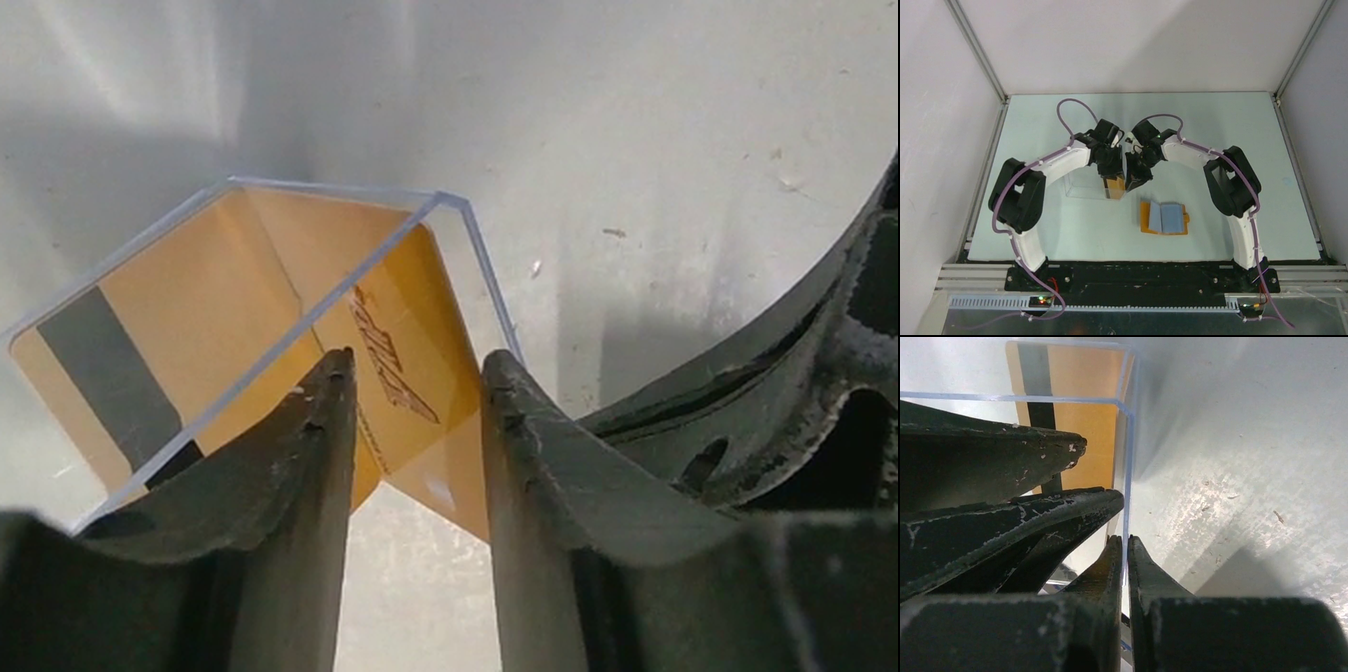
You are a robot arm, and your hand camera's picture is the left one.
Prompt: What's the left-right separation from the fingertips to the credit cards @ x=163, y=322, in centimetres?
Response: 5.1 cm to the left

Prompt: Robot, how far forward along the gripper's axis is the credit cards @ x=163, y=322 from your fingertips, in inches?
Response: roughly 0.6 in

